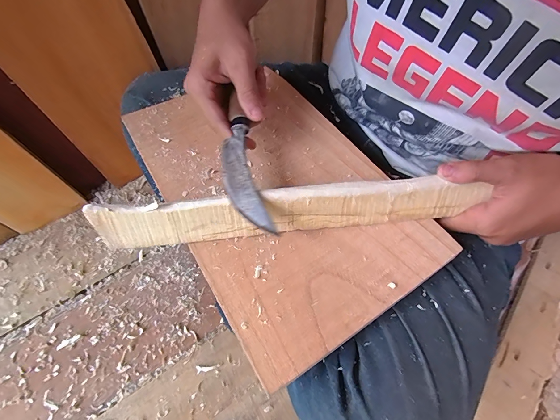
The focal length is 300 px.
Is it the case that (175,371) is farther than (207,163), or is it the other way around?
(175,371)

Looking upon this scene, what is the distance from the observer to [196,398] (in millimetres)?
418

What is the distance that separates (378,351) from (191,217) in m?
0.185

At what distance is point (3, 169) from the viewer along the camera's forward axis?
0.440m

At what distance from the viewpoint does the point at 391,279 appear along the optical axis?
0.253 m

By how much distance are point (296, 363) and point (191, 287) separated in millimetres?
316

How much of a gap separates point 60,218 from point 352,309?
55.0 centimetres

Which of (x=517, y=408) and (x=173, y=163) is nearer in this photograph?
(x=173, y=163)

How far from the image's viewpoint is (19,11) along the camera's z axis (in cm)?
33.8

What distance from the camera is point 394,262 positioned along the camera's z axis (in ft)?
0.858

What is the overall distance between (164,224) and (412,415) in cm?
23.1

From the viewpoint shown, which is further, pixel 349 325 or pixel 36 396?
pixel 36 396

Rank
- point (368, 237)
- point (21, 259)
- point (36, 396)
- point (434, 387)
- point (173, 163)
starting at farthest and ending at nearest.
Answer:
1. point (21, 259)
2. point (36, 396)
3. point (173, 163)
4. point (368, 237)
5. point (434, 387)

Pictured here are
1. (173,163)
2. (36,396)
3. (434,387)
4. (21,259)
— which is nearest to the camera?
(434,387)

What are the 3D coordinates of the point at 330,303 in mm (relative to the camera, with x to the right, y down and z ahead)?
(40, 75, 242)

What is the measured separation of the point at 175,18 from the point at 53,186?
338 mm

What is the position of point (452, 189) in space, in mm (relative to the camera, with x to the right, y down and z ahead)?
(154, -18, 270)

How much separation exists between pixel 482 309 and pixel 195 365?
0.369 meters

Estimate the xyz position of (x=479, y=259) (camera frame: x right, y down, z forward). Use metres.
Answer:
(0.203, 0.050, 0.309)

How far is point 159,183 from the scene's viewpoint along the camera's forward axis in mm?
301

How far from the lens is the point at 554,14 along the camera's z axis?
0.179m

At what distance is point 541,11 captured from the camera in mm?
183

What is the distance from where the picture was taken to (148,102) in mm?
393
